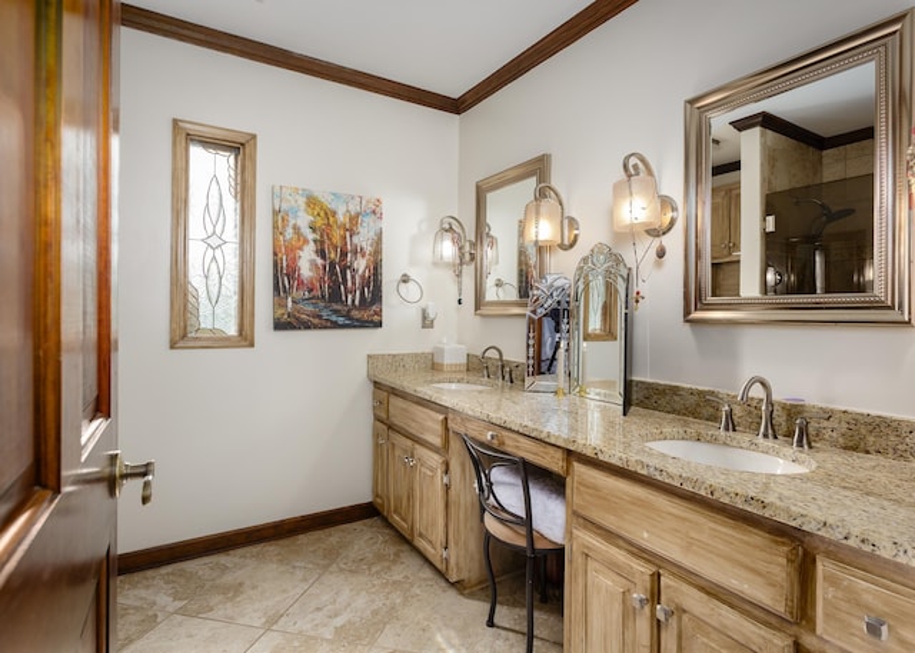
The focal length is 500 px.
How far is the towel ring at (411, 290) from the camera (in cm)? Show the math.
Opposite edges: (397, 281), (422, 299)
True size ≈ 20.0 cm
Size in the image = √((422 − 397)² + (299 − 281)²) = 31 px
Distance = focal length × true size ÷ size in the image = 500 × 20.0 ÷ 31 = 322.6 cm
